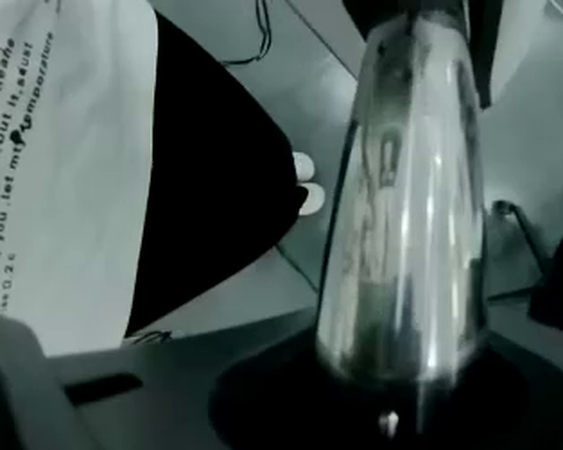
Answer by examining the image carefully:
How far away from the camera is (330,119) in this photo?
3.309 feet

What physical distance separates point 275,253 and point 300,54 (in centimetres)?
82.1

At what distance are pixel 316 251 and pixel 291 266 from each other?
0.111m

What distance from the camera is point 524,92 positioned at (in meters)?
0.703

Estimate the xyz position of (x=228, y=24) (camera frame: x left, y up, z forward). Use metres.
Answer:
(0.326, 0.910, 1.142)

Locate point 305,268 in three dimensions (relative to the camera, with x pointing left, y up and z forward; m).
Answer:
(-0.086, -0.162, 1.052)

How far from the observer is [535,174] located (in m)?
0.719

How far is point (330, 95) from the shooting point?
1.003 metres

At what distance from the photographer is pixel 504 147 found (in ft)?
2.503

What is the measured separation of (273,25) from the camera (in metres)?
1.066

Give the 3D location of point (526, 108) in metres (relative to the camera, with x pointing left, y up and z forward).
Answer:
(-0.953, 0.455, 0.709)

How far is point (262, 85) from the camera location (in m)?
1.093

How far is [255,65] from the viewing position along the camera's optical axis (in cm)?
110.4

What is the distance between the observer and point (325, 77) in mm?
1003
